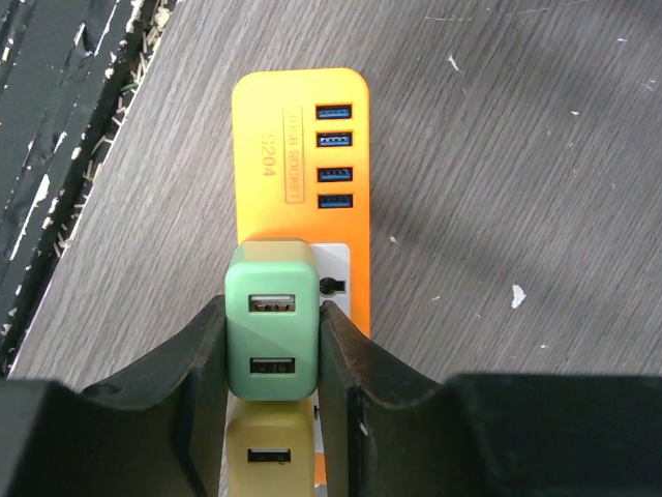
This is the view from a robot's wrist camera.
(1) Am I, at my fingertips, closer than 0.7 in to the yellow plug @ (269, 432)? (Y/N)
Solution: N
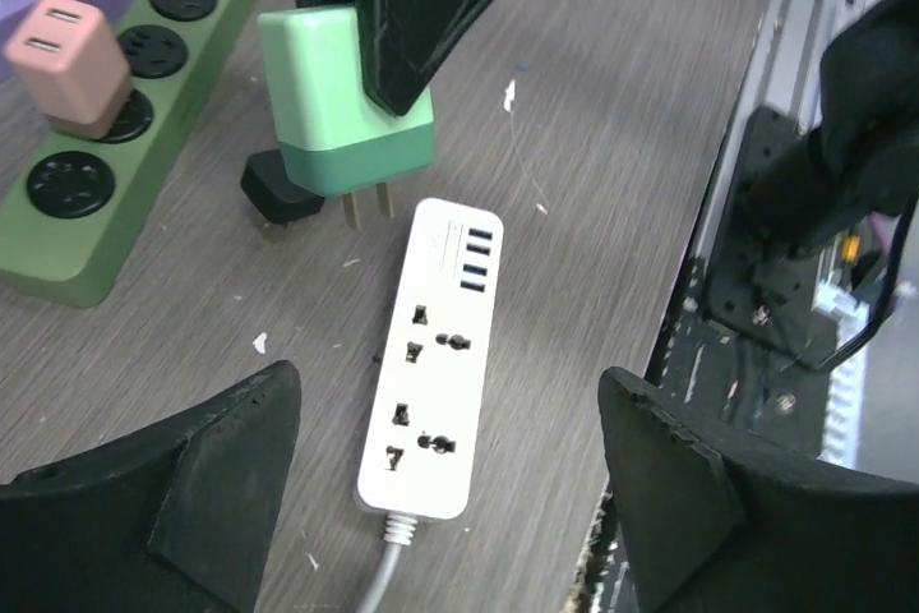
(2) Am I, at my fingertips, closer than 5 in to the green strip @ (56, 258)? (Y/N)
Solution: N
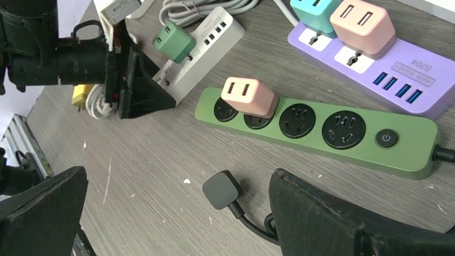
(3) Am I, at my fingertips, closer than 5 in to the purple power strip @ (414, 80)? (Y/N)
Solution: N
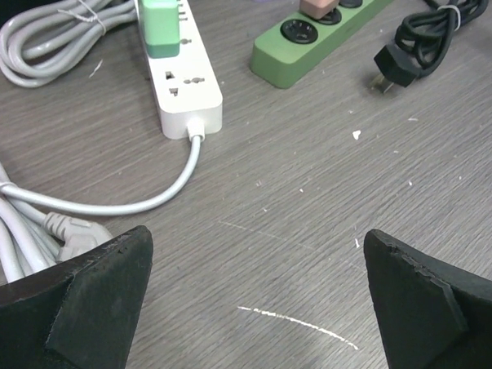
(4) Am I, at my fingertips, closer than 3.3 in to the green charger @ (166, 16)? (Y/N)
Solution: N
